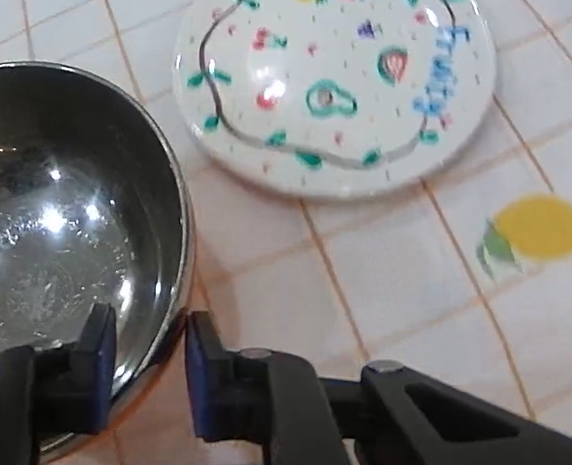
range to the spot at 562,101 ... 251 millimetres
range to the spot at 6,324 ... 172 millimetres
range to the spot at 160,34 ... 293 millimetres
range to the fruit plate at 334,72 ... 263 millimetres
range to the spot at 335,339 ... 225 millimetres
range to the spot at 264,317 ... 232 millimetres
straight-line distance the fruit plate at 334,72 to the spot at 562,101 ... 109 millimetres
